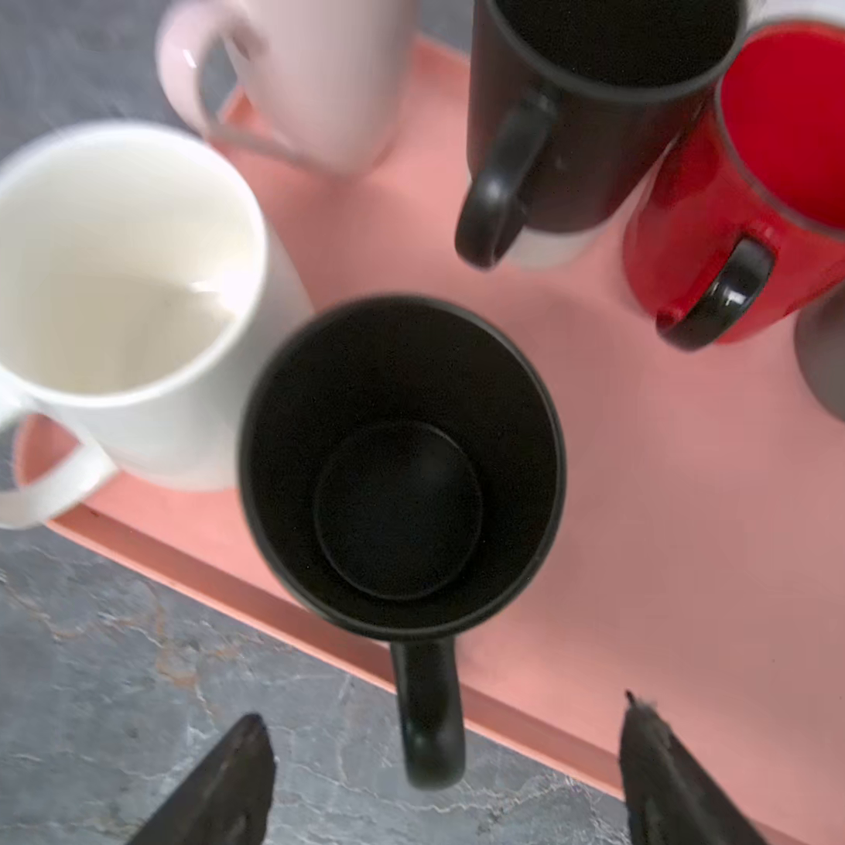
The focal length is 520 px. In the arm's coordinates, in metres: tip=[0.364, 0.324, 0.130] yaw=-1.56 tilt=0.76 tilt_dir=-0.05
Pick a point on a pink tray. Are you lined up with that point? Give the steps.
Pink tray: pixel (725, 601)
Where the gripper would land if it went straight down: (427, 709)
Offset right in the image ≈ 0.130 m
Offset up in the image ≈ 0.026 m
Image right, in the arm's axes = (cos(yaw), sin(yaw)) = (cos(-1.56), sin(-1.56)) = (0.011, -1.000)
Image up, in the arm's axes = (-sin(yaw), cos(yaw)) = (1.000, 0.011)
Move = offset right * image right + offset up * image up = 0.130 * (0.011, -1.000) + 0.026 * (1.000, 0.011) = (0.027, -0.130) m
Goal = tip + move = (0.364, 0.324) + (0.027, -0.130) = (0.391, 0.194) m
Length of the move = sqrt(0.027^2 + (-0.130)^2) = 0.133 m
Lined up (within 0.02 m)? 0.133 >= 0.02, so no
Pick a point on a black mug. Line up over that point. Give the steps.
Black mug: pixel (400, 466)
Where the gripper would land if it went straight down: (427, 709)
Offset right in the image ≈ -0.008 m
Offset up in the image ≈ 0.077 m
Image right, in the arm's axes = (cos(yaw), sin(yaw)) = (cos(-1.56), sin(-1.56)) = (0.011, -1.000)
Image up, in the arm's axes = (-sin(yaw), cos(yaw)) = (1.000, 0.011)
Move = offset right * image right + offset up * image up = -0.008 * (0.011, -1.000) + 0.077 * (1.000, 0.011) = (0.077, 0.009) m
Goal = tip + move = (0.364, 0.324) + (0.077, 0.009) = (0.441, 0.333) m
Length of the move = sqrt(0.077^2 + 0.009^2) = 0.078 m
Lined up before the move (within 0.02 m)? 0.078 >= 0.02, so no
